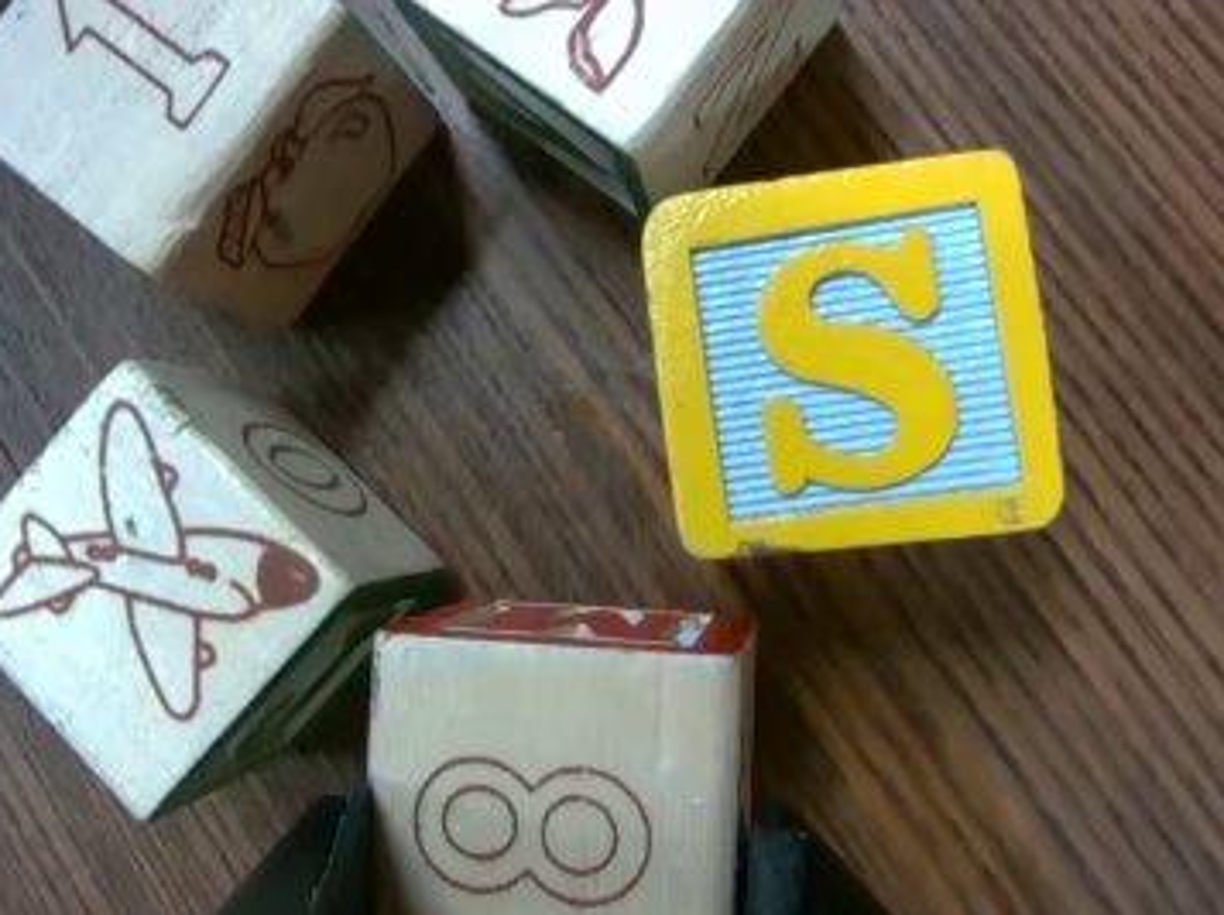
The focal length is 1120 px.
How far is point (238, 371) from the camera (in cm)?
13.0
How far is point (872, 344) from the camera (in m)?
0.087
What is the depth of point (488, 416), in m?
0.124
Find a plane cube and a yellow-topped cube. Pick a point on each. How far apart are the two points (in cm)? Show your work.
Plane cube: at (176, 584), depth: about 9.7 cm
Yellow-topped cube: at (838, 282), depth: about 8.8 cm
Offset in the image plane: about 6.1 cm
Depth offset = 9.7 - 8.8 = 0.9 cm
Distance = sqrt(offset in the image plane^2 + depth offset^2) = sqrt(6.1^2 + 0.9^2) = 6.2 cm
